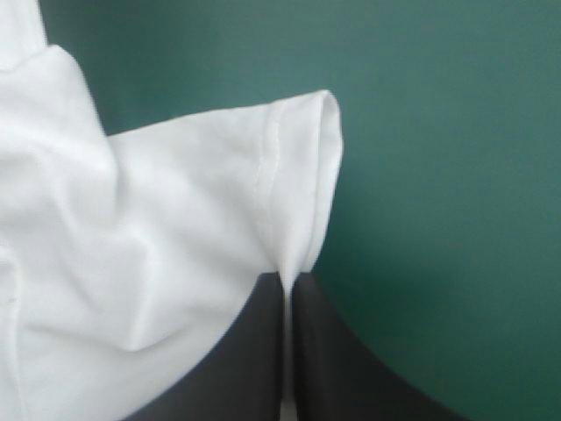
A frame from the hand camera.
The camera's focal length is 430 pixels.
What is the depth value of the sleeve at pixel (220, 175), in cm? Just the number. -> 15.5
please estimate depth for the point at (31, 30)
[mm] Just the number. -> 170
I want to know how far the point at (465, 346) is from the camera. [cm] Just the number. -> 15.8
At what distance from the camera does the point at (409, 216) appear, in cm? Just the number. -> 16.0
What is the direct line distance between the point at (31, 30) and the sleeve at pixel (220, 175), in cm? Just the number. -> 9.6
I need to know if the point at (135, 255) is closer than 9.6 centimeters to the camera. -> no
